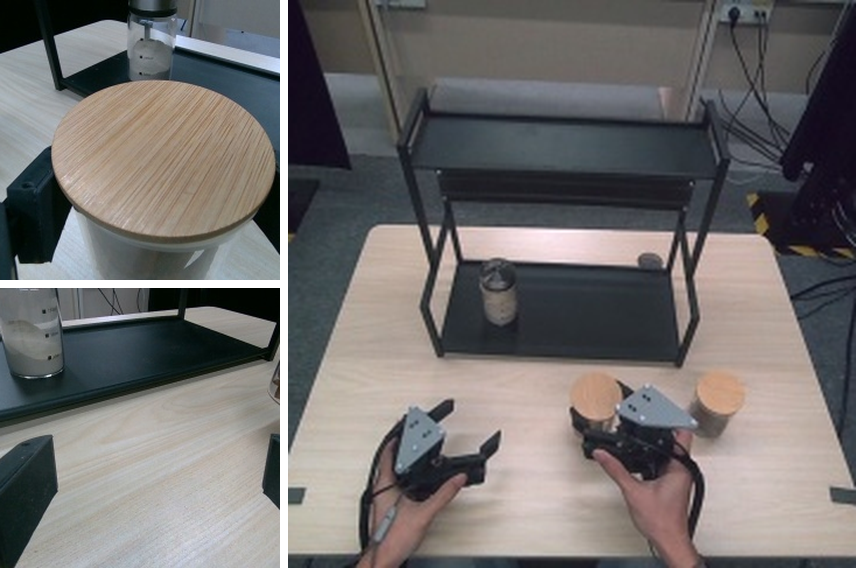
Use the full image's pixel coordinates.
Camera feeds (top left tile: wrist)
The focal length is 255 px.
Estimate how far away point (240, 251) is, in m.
0.176
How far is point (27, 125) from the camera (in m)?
0.287
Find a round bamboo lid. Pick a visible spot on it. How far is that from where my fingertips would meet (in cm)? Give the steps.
Where the fingertips would meet: at (153, 154), depth ≈ 11.2 cm
Round bamboo lid: at (163, 154), depth ≈ 6.8 cm
Ahead = object depth - fingertip depth = 6.8 - 11.2 = -4.4 cm
Right of the fingertips ≈ -0.1 cm
Down from the fingertips ≈ -0.3 cm
Distance = √(ahead² + right² + down²) = √((-4.4)² + (-0.1)² + (-0.3)²) = 4.4 cm
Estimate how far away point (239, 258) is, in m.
0.172
